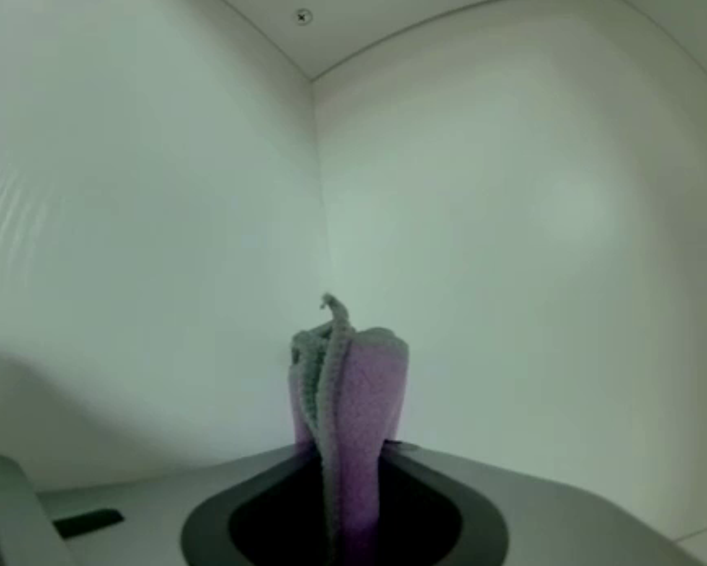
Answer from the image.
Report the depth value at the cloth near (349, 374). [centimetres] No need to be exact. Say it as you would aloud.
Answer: nine centimetres
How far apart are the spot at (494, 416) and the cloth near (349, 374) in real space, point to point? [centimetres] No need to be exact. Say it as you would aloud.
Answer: nine centimetres
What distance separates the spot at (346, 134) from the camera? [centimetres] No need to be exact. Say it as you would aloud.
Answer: nineteen centimetres
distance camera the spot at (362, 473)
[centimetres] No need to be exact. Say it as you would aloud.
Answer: eight centimetres
